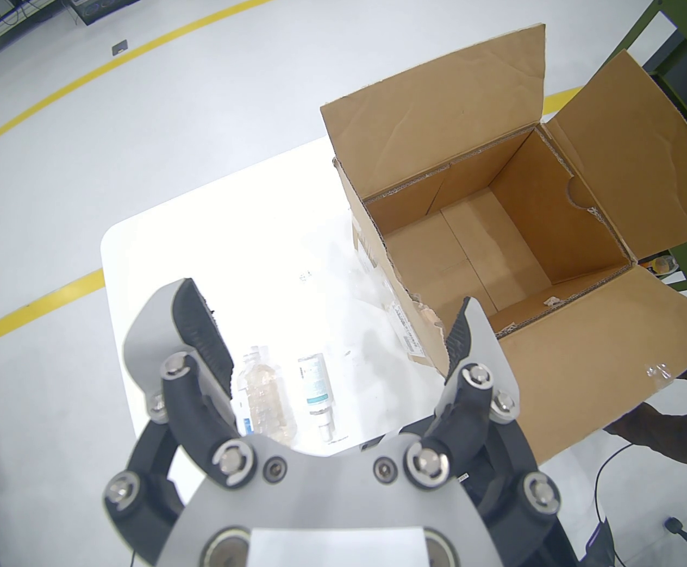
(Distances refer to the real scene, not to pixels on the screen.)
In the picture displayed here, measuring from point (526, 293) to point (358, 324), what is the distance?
30.7 centimetres

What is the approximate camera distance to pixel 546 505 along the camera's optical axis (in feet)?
0.201

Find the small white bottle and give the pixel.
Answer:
(314, 378)

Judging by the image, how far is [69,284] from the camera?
1.171 meters

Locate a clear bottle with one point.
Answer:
(267, 394)

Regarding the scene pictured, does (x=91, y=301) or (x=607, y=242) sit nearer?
(x=607, y=242)

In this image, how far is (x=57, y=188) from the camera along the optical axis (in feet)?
3.780

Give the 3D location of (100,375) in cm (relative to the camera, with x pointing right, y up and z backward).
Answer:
(-110.5, -42.0, -108.0)

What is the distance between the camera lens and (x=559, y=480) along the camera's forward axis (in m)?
0.633

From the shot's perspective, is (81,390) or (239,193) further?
(81,390)

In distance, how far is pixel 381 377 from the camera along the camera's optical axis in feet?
1.514

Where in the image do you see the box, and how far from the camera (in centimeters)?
(484,230), 49.9 centimeters

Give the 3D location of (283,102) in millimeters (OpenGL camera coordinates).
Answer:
(-293, 884, -1242)

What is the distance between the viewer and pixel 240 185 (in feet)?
1.812

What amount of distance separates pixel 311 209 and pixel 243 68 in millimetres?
1296

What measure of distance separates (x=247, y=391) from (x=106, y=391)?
1.150 meters

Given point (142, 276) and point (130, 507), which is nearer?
point (130, 507)

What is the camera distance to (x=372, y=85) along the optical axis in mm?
287

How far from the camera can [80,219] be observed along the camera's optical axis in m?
1.131

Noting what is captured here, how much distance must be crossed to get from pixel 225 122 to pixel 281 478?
1.527 meters

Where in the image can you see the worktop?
[213, 242]
